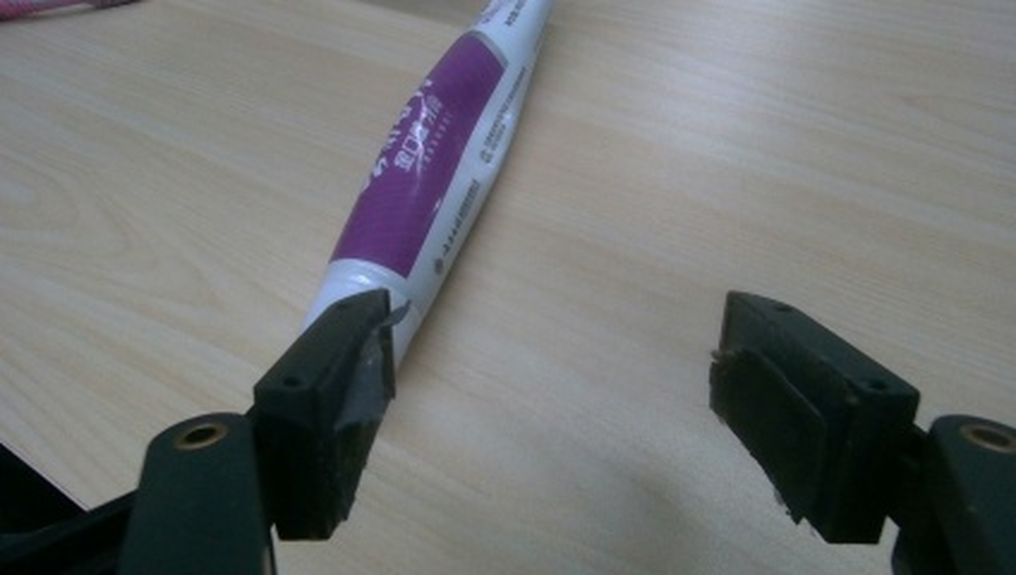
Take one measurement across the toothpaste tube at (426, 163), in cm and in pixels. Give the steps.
Physical size ~ 3.5 cm
Edges: (387, 144), (488, 194)
Size in the image = sqrt((488 - 387)**2 + (194 - 144)**2) = 113 px
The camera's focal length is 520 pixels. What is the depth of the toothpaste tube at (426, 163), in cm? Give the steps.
Distance from the camera = focal length * physical size / size in the image = 520 * 3.5 / 113 = 16.1 cm
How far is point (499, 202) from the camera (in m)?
0.184
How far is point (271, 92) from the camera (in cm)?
23.0
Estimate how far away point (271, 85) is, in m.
0.233
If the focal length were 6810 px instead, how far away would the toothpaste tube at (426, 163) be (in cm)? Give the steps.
Distance from the camera = focal length * physical size / size in the image = 6810 * 3.5 / 113 = 210.9 cm
